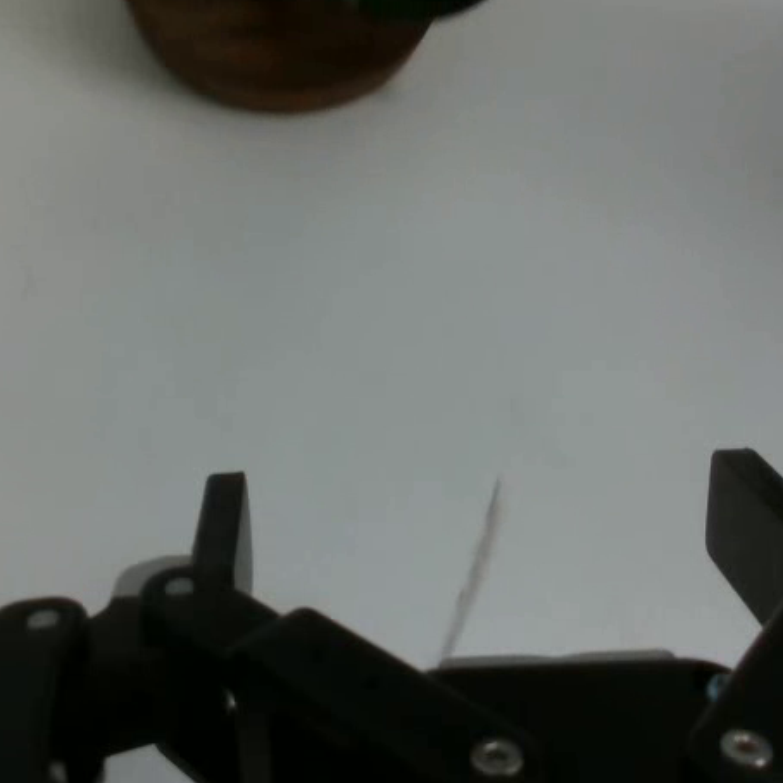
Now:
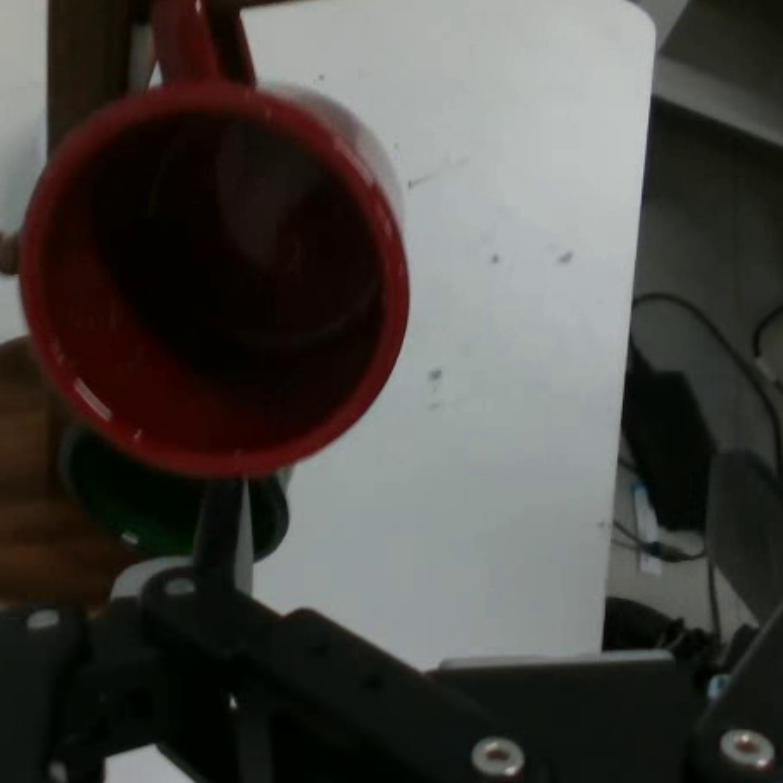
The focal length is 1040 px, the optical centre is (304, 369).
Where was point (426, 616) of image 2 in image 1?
[642, 111]
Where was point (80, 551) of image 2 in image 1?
[295, 46]
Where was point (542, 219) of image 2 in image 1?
out of view
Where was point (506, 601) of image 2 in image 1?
[722, 96]
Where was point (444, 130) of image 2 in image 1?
out of view
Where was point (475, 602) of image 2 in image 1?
[690, 98]
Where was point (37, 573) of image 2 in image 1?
[257, 67]
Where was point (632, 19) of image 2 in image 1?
out of view
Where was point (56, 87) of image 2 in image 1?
out of view
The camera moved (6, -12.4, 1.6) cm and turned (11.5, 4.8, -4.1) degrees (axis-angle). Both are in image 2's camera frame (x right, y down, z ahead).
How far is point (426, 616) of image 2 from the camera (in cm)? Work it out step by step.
In image 1: (642, 111)
Lens distortion: small
With the camera's turn undone = (642, 111) rotated by (-11.5, -4.8, 4.1) degrees = (550, 349)
Parallax in y = 349 - 616 = -267 px
Pixels from centre = 349 - 369 = -20 px
Depth = (focal length * move down - pixels from centre * move ahead) / parallax = (1040 * (-12.4) - (-20) * 1.6) / (-267) = (-12896 - (-32)) / (-267) = -12864 / (-267) = 48.2 cm
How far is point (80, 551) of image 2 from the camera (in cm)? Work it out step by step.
In image 1: (295, 46)
Lens distortion: small
With the camera's turn undone = (295, 46) rotated by (-11.5, -4.8, 4.1) degrees = (225, 261)
Parallax in y = 261 - 551 = -290 px
Pixels from centre = 261 - 369 = -108 px
Depth = (focal length * move down - pixels from centre * move ahead) / parallax = (1040 * (-12.4) - (-108) * 1.6) / (-290) = (-12896 - (-172.8)) / (-290) = -12723.2 / (-290) = 43.9 cm
